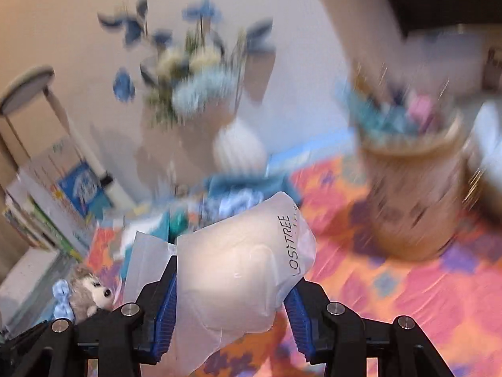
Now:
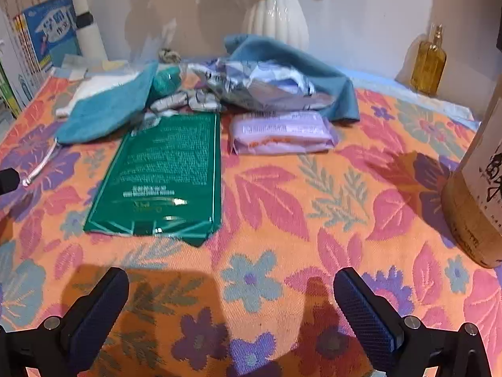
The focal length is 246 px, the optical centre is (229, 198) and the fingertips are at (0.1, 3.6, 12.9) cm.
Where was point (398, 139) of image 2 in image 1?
[341, 195]
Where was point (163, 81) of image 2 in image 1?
[177, 225]
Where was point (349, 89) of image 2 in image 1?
[288, 182]
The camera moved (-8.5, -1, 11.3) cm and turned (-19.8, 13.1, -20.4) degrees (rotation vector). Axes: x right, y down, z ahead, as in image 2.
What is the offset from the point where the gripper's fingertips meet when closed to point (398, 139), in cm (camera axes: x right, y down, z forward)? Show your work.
Same point in image 1: (341, 195)
Lens distortion: too large to triangulate
Depth: about 19.9 cm
Right of the camera: about 17.0 cm
Down from the camera: about -6.0 cm
Offset = (right, down, depth) - fingertips = (17.0, -6.0, 19.9) - (0.1, 3.6, 12.9) = (16.9, -9.6, 7.0) cm
Is that point where the fingertips would close? no
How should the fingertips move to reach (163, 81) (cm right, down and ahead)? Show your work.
Same point in image 1: (177, 225)
Lens distortion: too large to triangulate
Depth: about 22.5 cm
Right of the camera: about -6.8 cm
Down from the camera: about -12.0 cm
Offset = (right, down, depth) - fingertips = (-6.8, -12.0, 22.5) - (0.1, 3.6, 12.9) = (-6.9, -15.6, 9.6) cm
Is that point where the fingertips would close? no
